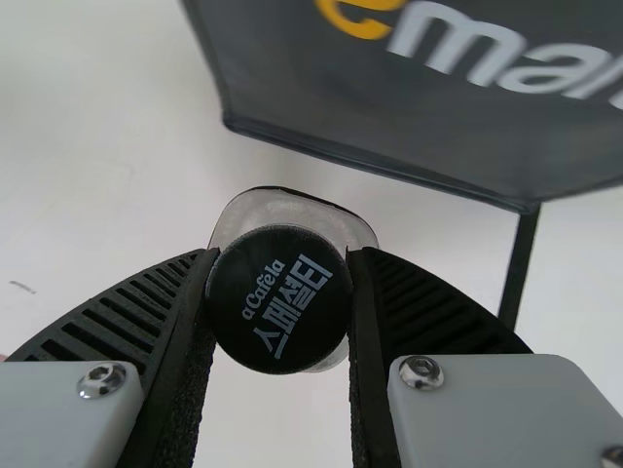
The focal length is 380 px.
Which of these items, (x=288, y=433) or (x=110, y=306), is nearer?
(x=110, y=306)

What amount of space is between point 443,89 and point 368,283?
12.9 cm

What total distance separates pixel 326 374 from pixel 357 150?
0.189 m

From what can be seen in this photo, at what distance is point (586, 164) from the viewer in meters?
0.233

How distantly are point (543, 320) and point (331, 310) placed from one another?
0.328 m

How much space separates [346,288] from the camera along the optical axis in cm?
9.4

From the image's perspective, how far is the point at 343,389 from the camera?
1.063 ft

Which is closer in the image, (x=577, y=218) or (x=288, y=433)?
(x=288, y=433)

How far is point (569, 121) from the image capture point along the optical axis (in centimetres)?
18.6

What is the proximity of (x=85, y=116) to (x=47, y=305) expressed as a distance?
16.7 cm

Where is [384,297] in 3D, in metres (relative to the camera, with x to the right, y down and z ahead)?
(0.017, 0.015, 0.091)

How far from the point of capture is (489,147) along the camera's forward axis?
9.43 inches

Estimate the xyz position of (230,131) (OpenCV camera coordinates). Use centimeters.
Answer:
(-7.4, -9.2, 34.4)

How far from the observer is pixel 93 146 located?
33.4 centimetres

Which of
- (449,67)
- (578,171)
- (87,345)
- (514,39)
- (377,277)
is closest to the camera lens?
(87,345)

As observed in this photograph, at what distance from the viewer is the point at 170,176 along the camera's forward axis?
0.336m

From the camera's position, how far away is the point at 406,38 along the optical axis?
0.503 ft

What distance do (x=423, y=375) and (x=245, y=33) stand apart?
19.4 cm

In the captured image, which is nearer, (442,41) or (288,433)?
(442,41)

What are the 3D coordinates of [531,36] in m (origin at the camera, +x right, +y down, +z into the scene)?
(0.076, -0.069, 0.132)

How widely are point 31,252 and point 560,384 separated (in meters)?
0.379

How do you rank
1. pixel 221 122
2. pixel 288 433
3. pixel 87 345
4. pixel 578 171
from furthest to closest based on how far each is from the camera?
pixel 221 122
pixel 288 433
pixel 578 171
pixel 87 345

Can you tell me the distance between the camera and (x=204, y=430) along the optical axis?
31.2 cm
